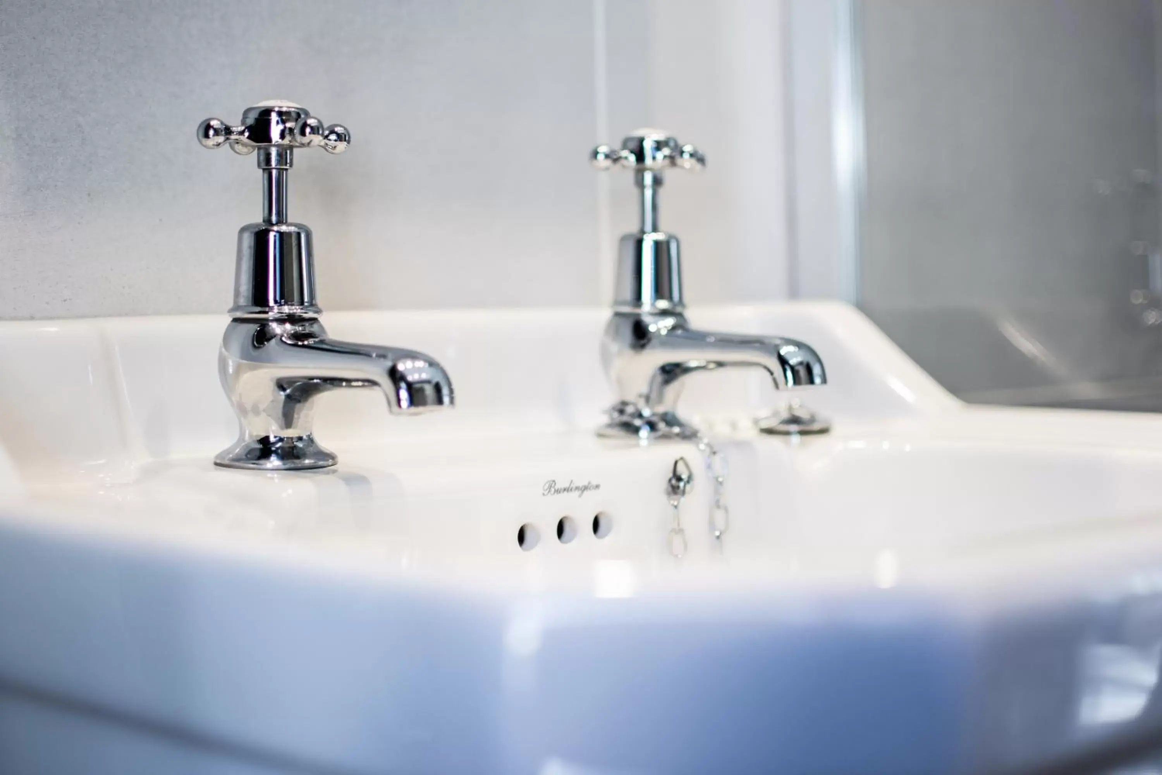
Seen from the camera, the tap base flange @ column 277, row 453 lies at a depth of 30.5 in.
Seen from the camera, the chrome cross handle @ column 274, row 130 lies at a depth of 29.9 in.
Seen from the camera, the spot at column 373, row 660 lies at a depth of 21.9 in.
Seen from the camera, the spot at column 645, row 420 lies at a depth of 36.1 in.
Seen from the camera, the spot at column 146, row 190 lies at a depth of 33.6 in.
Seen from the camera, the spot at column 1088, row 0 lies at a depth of 45.3 in.
